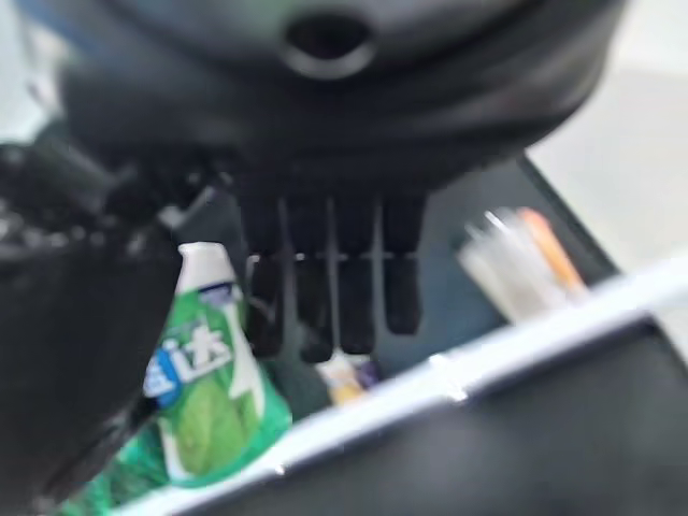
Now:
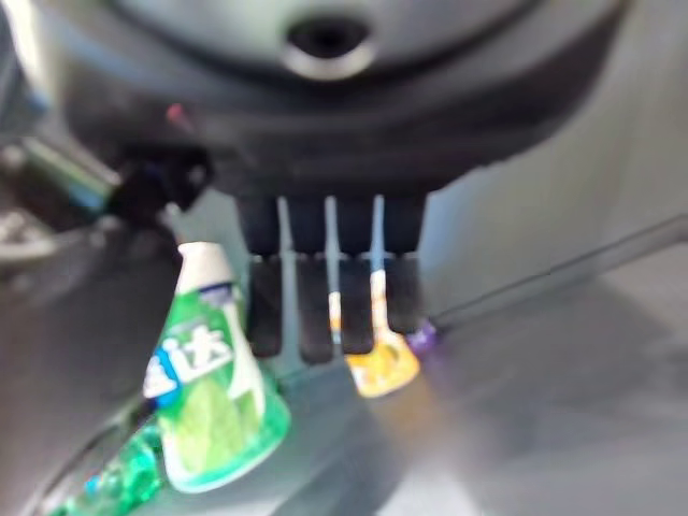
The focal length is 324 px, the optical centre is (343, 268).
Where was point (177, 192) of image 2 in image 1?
on the gripper
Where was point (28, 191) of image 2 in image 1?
on the gripper
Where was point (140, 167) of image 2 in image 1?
on the gripper
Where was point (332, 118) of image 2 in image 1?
on the gripper
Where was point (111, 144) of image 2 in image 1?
on the gripper
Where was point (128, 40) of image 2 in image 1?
on the gripper
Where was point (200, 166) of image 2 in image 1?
on the gripper
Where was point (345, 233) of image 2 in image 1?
on the gripper
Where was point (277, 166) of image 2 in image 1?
on the gripper
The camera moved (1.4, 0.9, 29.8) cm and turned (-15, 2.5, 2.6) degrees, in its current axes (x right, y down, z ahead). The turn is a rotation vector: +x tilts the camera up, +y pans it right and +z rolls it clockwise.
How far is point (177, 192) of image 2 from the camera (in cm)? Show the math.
Same point in image 1: it moves with the camera, so can't triangulate
Depth by eye ~ 6.8 cm
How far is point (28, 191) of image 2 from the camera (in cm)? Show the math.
Same point in image 1: it moves with the camera, so can't triangulate
Depth by eye ~ 5.3 cm
